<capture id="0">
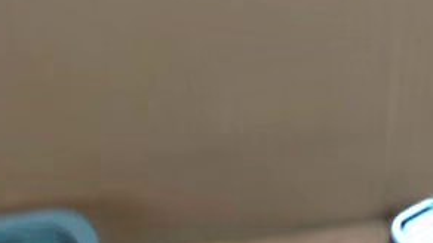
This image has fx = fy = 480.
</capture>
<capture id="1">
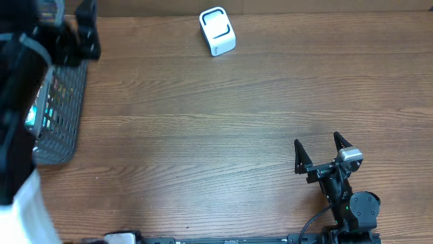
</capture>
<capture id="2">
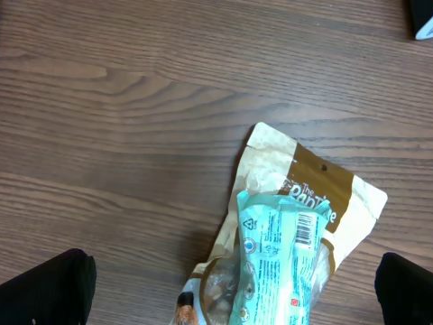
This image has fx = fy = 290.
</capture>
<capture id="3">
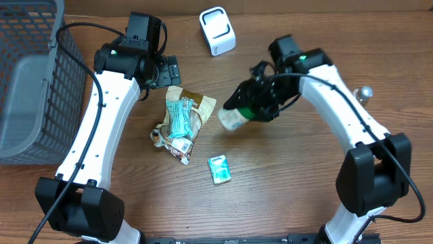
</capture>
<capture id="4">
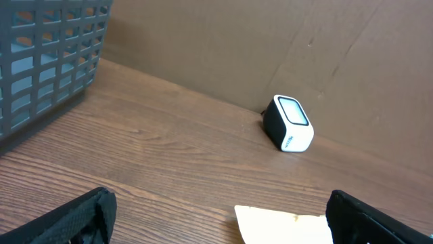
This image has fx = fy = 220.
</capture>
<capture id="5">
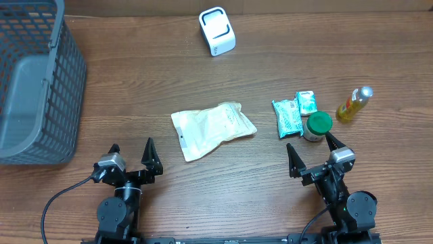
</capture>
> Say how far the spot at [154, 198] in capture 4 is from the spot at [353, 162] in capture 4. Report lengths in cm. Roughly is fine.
Roughly 55 cm
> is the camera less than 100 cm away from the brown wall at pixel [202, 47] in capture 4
Yes
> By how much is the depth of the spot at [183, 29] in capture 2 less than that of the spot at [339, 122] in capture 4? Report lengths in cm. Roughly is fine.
35 cm
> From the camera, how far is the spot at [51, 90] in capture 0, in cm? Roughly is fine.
Roughly 61 cm
